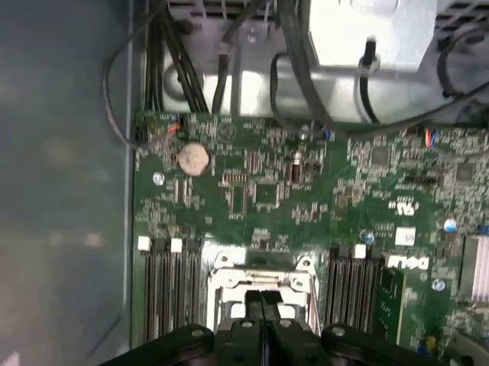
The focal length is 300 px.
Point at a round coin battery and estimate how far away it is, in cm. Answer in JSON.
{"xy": [192, 159], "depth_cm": 19.6}
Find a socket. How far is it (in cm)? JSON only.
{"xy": [230, 278], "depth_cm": 20.3}
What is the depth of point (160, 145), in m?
0.20
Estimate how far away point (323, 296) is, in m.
0.21
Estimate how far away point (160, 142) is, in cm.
20.1
